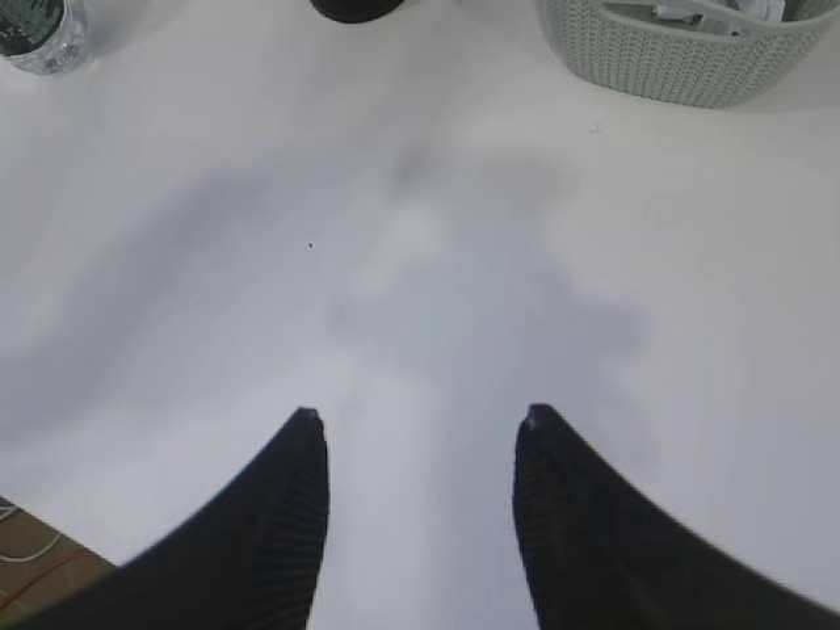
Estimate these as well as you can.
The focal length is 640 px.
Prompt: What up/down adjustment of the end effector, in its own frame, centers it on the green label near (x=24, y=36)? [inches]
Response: 1.9 inches up.

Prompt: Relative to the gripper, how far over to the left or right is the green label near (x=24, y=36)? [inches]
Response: 10.0 inches left.

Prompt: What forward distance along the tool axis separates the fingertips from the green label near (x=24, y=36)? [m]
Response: 0.369 meters.

